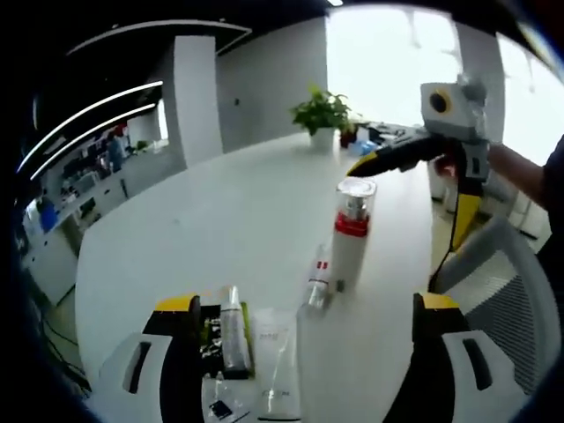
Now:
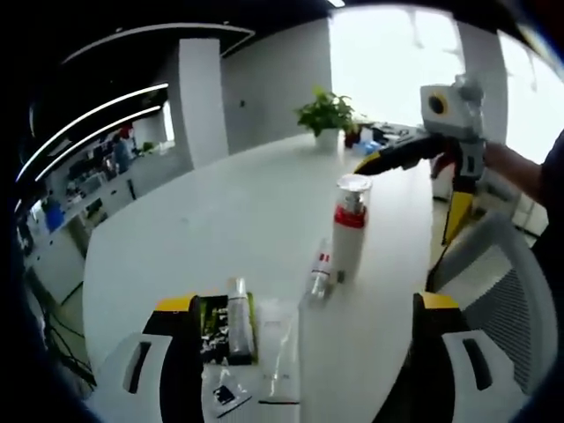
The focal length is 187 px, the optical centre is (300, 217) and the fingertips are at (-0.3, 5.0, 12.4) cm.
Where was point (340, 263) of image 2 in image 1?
[340, 272]
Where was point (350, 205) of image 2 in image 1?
[352, 212]
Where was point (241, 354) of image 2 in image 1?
[237, 369]
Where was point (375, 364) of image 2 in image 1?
[378, 376]
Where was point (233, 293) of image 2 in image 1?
[226, 304]
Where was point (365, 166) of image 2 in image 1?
[361, 166]
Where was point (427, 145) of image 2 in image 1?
[426, 146]
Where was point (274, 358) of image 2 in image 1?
[271, 372]
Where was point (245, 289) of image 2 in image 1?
[238, 299]
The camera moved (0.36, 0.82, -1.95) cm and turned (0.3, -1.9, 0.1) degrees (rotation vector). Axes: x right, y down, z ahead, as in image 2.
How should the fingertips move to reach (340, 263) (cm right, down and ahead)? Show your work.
Match in image 1: (340, 272)
Lens distortion: too large to triangulate
Depth by eye ≈ 23.7 cm
Right of the camera ≈ 5.3 cm
Down from the camera ≈ 6.2 cm
From the fingertips = (right, down, depth) − fingertips = (5.3, 6.2, 23.7) − (-0.3, 5.0, 12.4) = (5.6, 1.2, 11.3) cm
Between the fingers? no
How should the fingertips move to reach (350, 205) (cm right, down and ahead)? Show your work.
Match in image 1: (352, 212)
Lens distortion: small
Without the rotation = (352, 212) rotated by (-0.3, 1.9, -0.1) degrees = (359, 213)
Parallax in x = 359 − 350 = 9 px, too small to triangulate
Depth by eye ≈ 19.6 cm
Right of the camera ≈ 5.4 cm
Down from the camera ≈ -1.2 cm
From the fingertips = (right, down, depth) − fingertips = (5.4, -1.2, 19.6) − (-0.3, 5.0, 12.4) = (5.7, -6.2, 7.2) cm
Between the fingers? no
